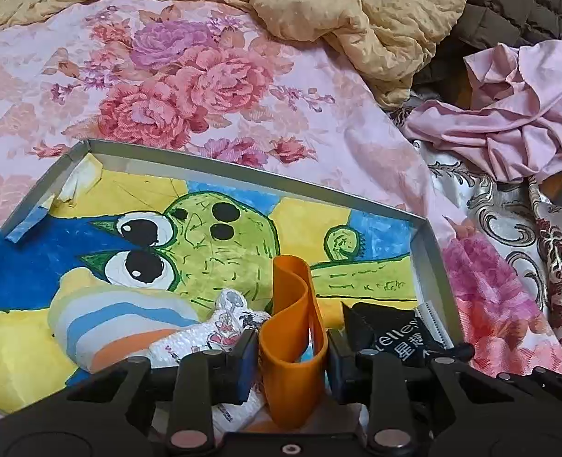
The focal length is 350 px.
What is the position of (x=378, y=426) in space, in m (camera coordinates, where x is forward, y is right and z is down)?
(0.060, 0.020, 0.040)

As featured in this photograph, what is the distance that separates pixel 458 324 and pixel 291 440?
0.229m

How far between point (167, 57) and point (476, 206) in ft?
1.511

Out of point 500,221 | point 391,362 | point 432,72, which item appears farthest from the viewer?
point 432,72

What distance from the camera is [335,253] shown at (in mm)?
303

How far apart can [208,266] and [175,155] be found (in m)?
0.115

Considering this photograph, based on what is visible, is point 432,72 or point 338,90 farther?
point 432,72

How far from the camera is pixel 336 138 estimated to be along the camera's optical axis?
0.466 meters

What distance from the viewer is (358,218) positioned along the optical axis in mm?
327

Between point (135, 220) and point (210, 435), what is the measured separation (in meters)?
0.251

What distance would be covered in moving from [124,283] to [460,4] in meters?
0.683

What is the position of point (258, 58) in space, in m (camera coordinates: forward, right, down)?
(0.496, -0.036, -0.266)

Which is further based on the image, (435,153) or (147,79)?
(435,153)

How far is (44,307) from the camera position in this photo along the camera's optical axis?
19.6 cm

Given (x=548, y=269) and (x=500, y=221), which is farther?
(x=500, y=221)

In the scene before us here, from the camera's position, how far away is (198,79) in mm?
445

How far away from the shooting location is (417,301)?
0.284 metres

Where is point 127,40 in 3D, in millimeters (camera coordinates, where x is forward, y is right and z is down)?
(425, -227, -283)

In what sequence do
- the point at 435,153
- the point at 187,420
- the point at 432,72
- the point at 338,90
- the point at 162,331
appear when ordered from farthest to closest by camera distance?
the point at 432,72 > the point at 338,90 > the point at 435,153 > the point at 162,331 > the point at 187,420

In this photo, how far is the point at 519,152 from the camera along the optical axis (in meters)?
0.393

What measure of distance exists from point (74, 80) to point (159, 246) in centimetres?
27.7

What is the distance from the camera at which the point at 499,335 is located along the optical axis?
0.246 m

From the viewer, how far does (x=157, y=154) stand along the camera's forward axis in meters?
0.307
